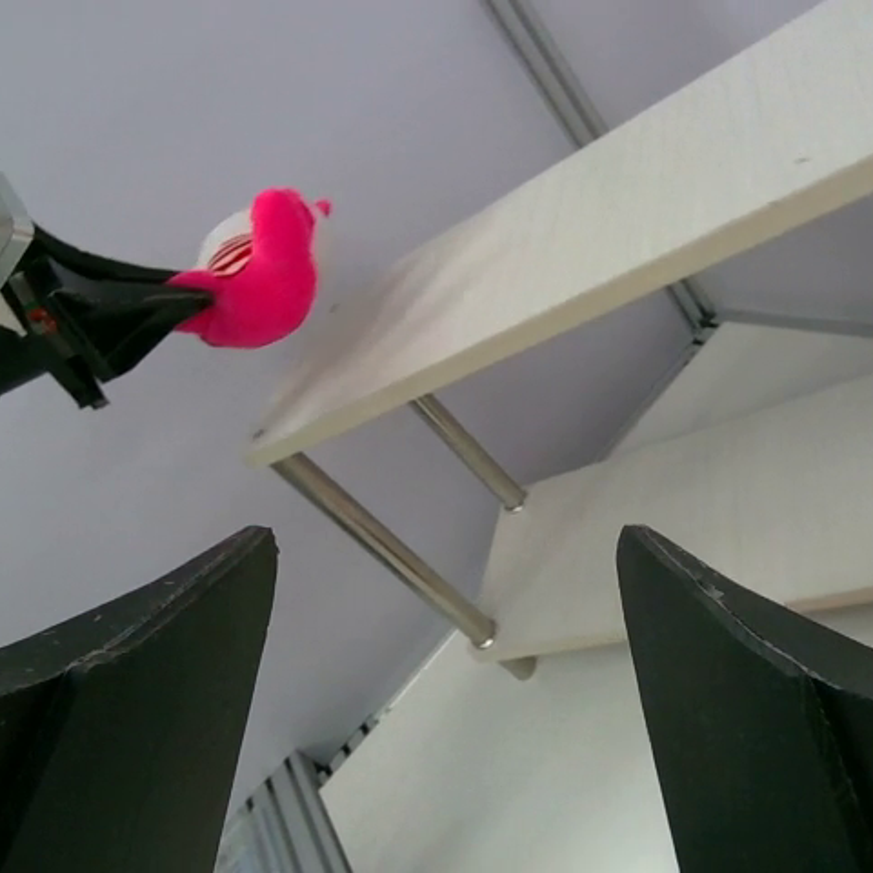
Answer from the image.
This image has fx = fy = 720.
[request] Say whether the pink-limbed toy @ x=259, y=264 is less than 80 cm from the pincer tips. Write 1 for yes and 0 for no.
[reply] 1
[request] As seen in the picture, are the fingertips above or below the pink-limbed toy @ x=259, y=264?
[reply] below
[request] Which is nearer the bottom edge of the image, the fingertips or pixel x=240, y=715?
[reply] pixel x=240, y=715
